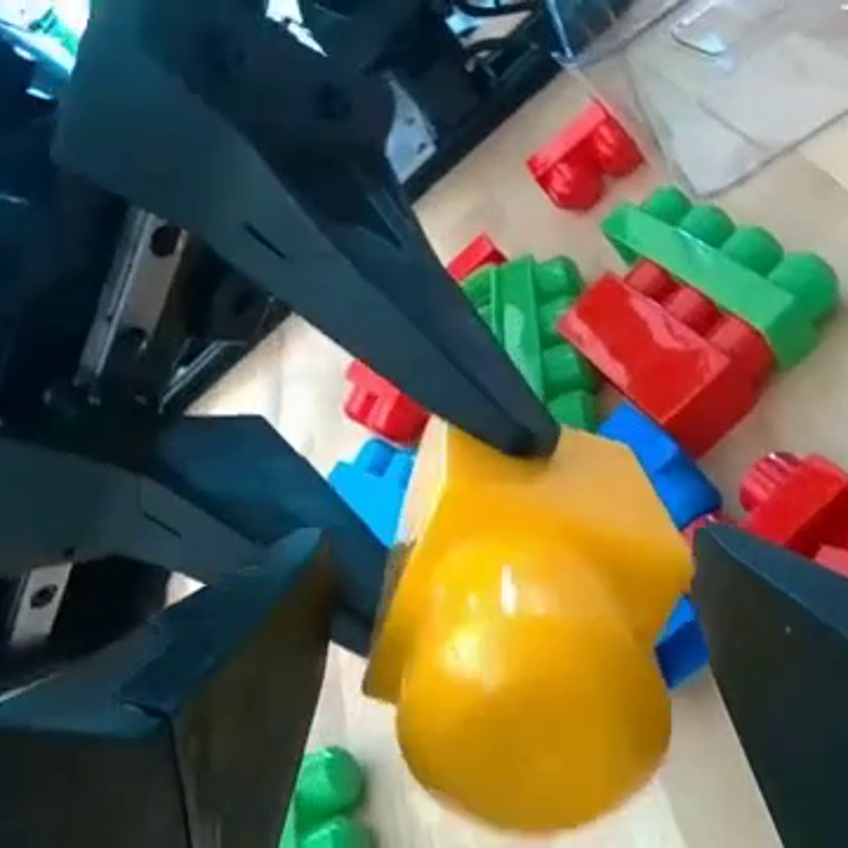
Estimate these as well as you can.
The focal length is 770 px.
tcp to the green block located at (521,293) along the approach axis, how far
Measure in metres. 0.31
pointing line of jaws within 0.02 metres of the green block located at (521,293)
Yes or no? no
